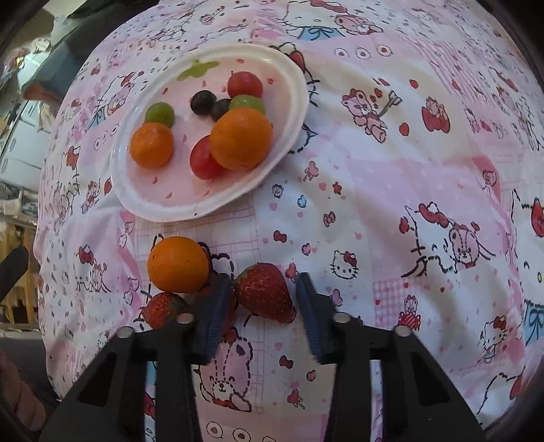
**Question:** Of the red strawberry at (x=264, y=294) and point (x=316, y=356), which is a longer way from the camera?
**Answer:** the red strawberry at (x=264, y=294)

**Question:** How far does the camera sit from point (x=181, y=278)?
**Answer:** about 12.0 centimetres

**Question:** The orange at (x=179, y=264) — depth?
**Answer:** about 12.0 centimetres

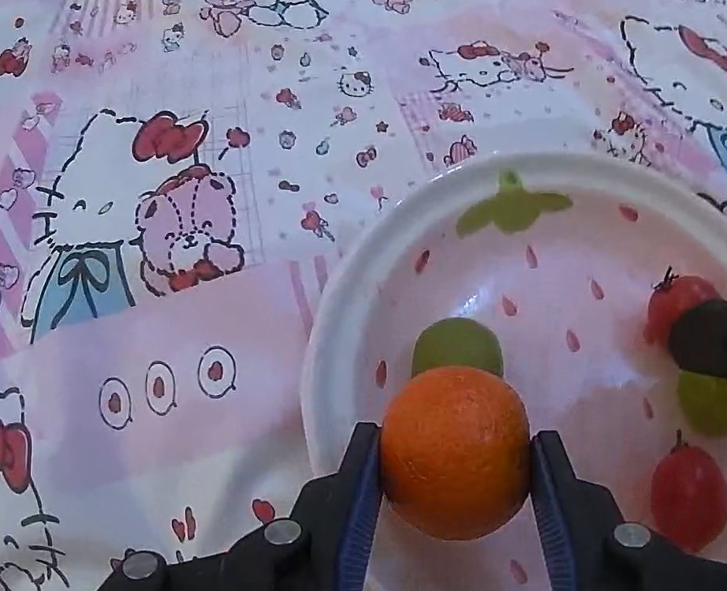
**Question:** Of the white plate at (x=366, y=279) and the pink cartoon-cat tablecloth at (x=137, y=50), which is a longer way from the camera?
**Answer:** the pink cartoon-cat tablecloth

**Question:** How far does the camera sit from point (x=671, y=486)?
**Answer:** about 12.6 centimetres

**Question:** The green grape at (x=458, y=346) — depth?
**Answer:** about 15.0 centimetres

